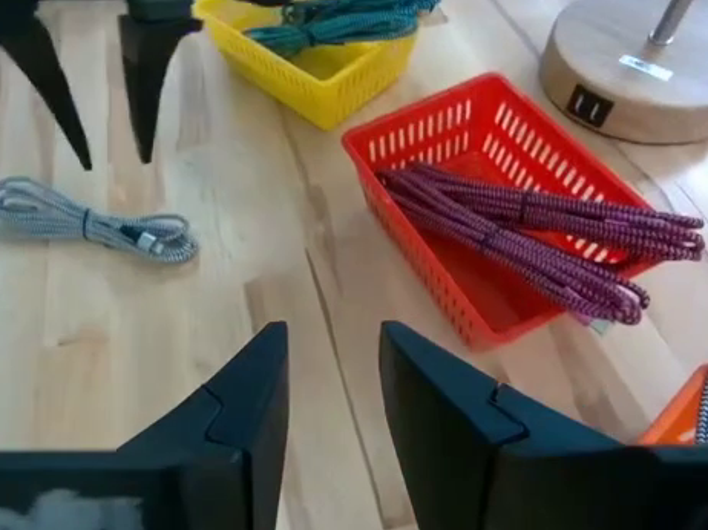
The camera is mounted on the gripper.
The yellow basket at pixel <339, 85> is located 27 cm from the end effector's fingertips.
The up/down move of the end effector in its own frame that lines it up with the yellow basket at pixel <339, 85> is 5 cm up.
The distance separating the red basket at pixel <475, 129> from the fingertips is 27 cm.
